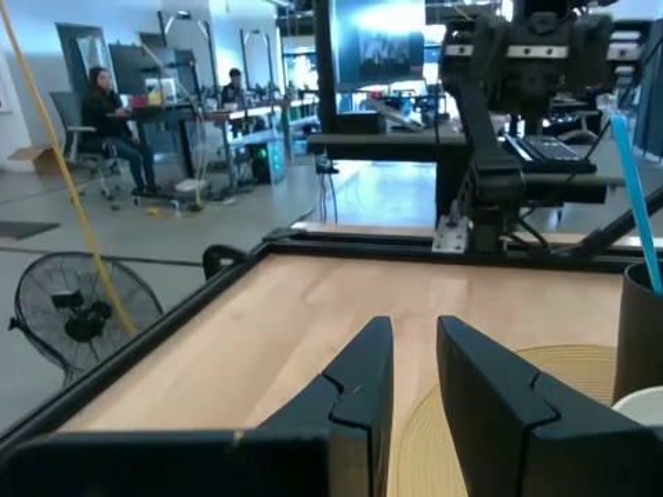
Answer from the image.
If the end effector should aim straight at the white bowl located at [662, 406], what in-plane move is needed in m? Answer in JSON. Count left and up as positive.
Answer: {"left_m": -0.189, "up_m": -0.146}
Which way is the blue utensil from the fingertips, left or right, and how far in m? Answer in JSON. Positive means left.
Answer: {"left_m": -0.167}
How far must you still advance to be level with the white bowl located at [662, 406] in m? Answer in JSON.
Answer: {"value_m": 0.152}
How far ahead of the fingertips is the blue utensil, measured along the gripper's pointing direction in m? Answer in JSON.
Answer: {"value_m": 0.182}
